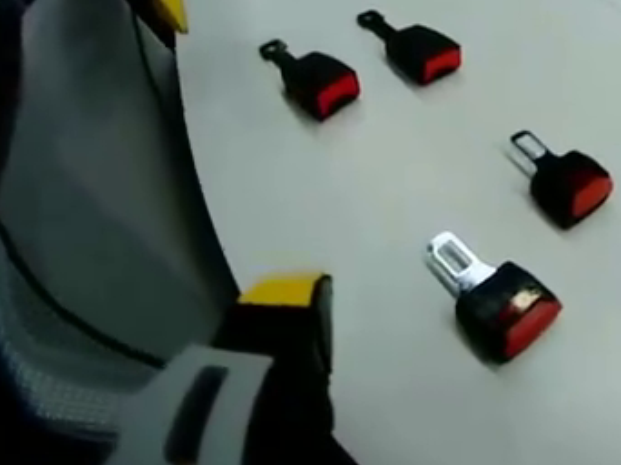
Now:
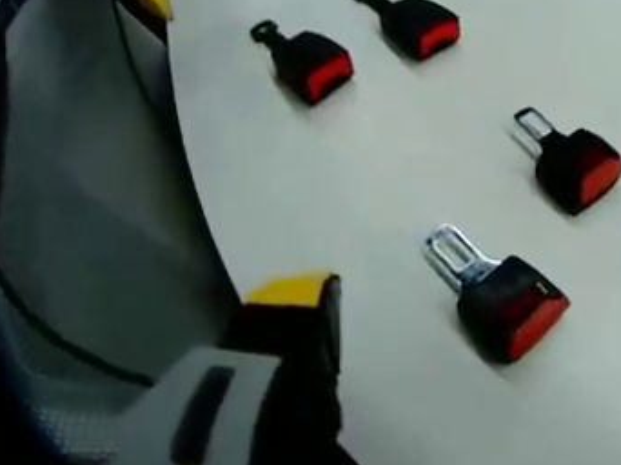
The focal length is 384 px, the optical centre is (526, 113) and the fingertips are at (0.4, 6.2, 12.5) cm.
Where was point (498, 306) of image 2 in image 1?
[494, 309]
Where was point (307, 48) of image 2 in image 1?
[316, 67]
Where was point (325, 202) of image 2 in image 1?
[331, 211]
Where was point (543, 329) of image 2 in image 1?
[537, 331]
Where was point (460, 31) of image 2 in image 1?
[461, 59]
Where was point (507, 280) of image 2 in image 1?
[503, 285]
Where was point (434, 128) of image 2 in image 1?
[436, 146]
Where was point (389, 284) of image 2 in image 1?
[389, 288]
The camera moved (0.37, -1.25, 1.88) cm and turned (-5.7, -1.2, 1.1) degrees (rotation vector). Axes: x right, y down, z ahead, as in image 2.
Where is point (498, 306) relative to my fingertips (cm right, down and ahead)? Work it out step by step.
Match in image 1: (494, 309)
Lens distortion: large, but it has little effect on this depth
With the camera's turn undone = (494, 309) rotated by (5.7, 1.2, -1.1) degrees = (507, 263)
Parallax in y = 263 − 306 = -43 px
Pixels from centre = 263 − 113 = 150 px
Depth = (focal length × move down − pixels from centre × move ahead) / parallax = (384 × (-1.25) − 150 × 1.88) / (-43) = (-480 − 282) / (-43) = -762 / (-43) = 17.7 cm
Right of the camera ≈ -1.4 cm
Down from the camera ≈ 9.8 cm
From the fingertips = (right, down, depth) − fingertips = (-1.4, 9.8, 17.7) − (0.4, 6.2, 12.5) = (-1.8, 3.6, 5.2) cm
Between the fingers? no
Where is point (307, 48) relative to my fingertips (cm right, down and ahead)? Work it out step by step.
Match in image 1: (316, 67)
Lens distortion: too large to triangulate
Depth ≈ 27.4 cm
Right of the camera ≈ -17.8 cm
Down from the camera ≈ -5.3 cm
From the fingertips = (right, down, depth) − fingertips = (-17.8, -5.3, 27.4) − (0.4, 6.2, 12.5) = (-18.2, -11.5, 14.9) cm
Between the fingers? no
